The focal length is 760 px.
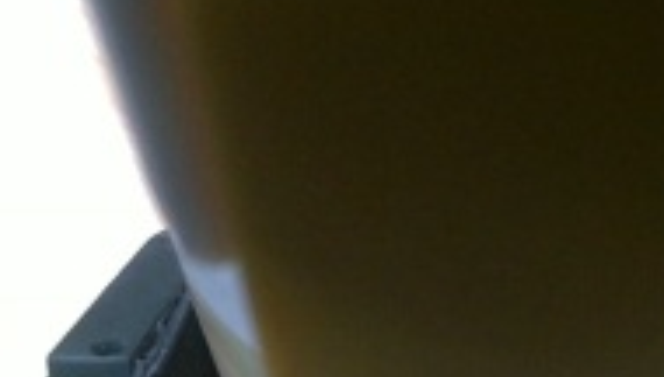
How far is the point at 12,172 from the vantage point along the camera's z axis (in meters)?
0.25

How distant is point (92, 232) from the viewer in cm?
22.6

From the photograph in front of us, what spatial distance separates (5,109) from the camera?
26.7 cm

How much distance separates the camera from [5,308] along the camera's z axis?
0.21 meters

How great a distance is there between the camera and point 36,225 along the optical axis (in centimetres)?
22.9

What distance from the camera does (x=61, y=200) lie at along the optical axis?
0.24 m

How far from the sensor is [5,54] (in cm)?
28.6
